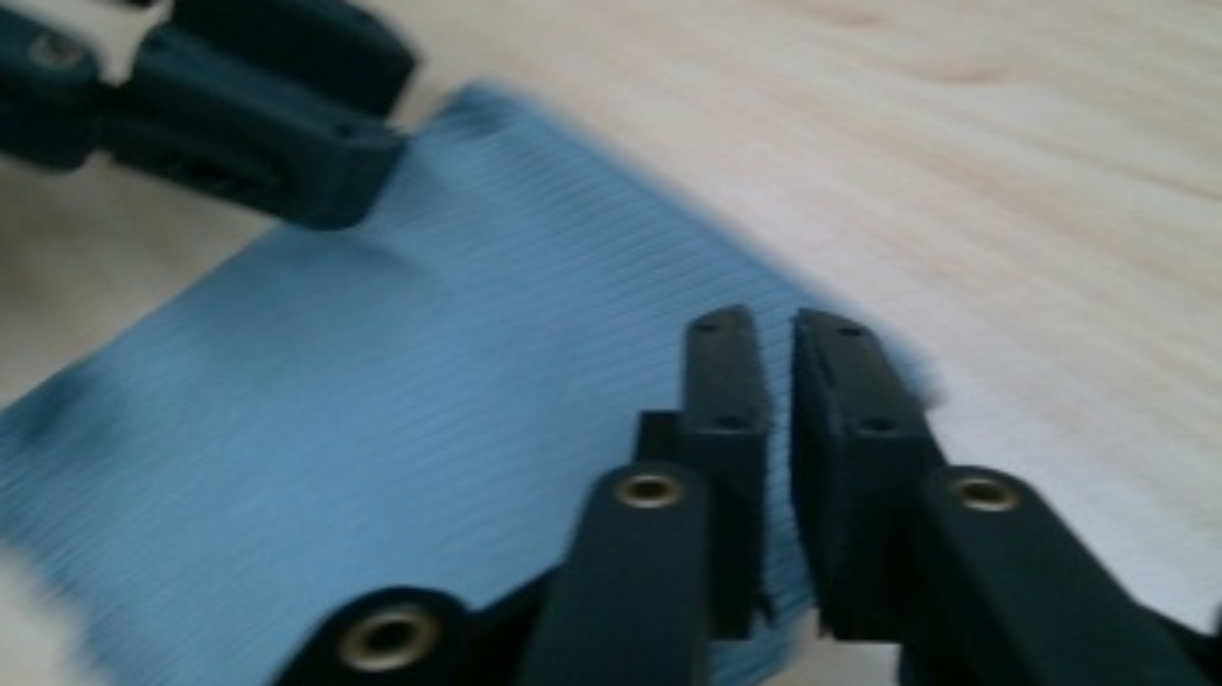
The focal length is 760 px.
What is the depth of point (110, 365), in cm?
14.2
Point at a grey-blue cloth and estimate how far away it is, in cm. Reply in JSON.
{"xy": [348, 428], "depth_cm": 12.9}
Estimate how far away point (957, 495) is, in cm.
7.1
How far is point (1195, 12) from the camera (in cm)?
18.5
